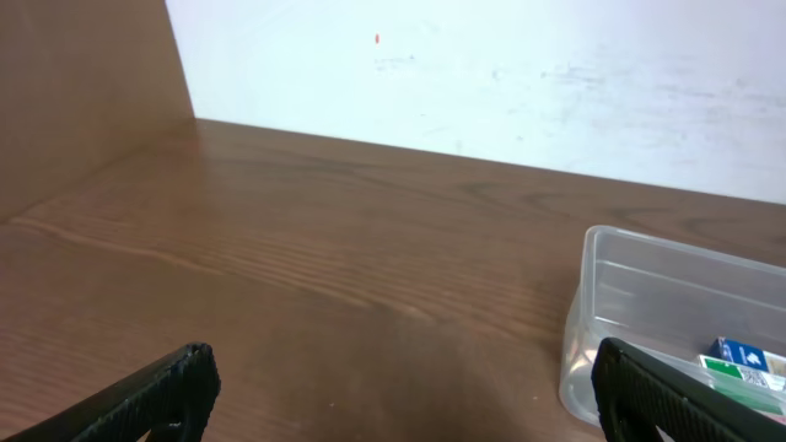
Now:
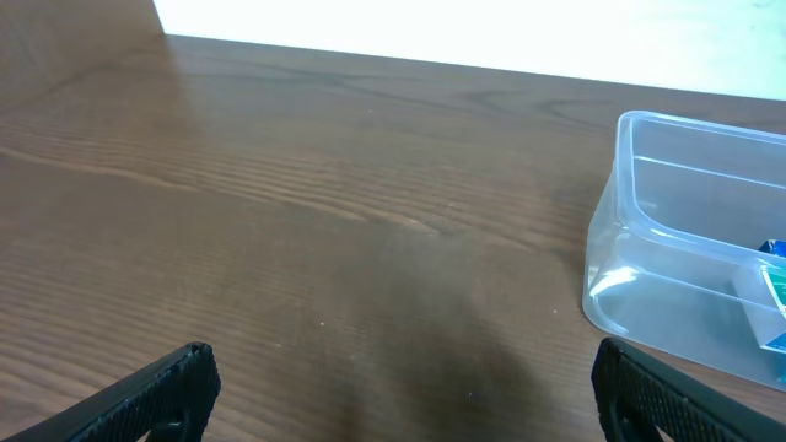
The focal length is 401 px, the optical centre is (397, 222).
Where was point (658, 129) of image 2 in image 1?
[619, 242]
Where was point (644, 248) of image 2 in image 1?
hidden
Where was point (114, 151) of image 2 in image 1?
[150, 233]
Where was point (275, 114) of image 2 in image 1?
[292, 201]
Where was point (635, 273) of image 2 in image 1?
hidden
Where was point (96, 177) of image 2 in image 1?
[134, 258]
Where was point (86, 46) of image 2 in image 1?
[128, 132]
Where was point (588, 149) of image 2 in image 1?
[568, 242]
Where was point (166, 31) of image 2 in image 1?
[196, 115]
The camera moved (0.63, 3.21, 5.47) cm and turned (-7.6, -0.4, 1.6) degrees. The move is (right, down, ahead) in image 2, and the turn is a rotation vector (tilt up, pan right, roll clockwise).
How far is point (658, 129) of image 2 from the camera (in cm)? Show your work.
Same point in image 1: (619, 242)
Lens distortion: small
With the camera's turn undone = (619, 242) rotated by (7.6, 0.4, -1.6) degrees = (623, 182)
Parallax in y = 182 - 129 = 53 px
Pixels from centre = 182 - 222 = -40 px
Depth = (focal length * move down - pixels from centre * move ahead) / parallax = (401 * 3.21 - (-40) * 5.47) / 53 = (1287.21 - (-218.8)) / 53 = 1506.01 / 53 = 28.4 cm
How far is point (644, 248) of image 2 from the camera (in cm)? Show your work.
Same point in image 1: hidden, so can't triangulate
Estimated depth ≈ 20.8 cm
